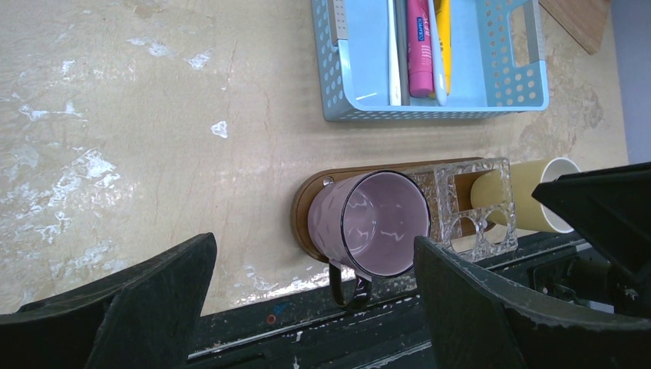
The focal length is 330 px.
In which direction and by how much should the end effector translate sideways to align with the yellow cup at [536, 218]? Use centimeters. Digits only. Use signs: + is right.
22.2
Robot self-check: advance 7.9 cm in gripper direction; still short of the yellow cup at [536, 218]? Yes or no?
yes
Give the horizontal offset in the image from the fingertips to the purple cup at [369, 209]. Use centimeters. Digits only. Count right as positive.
5.0
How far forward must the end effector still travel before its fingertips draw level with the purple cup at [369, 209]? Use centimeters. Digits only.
13.6
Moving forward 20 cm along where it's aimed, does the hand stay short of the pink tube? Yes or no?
yes
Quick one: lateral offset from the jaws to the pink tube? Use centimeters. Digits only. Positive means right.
11.8
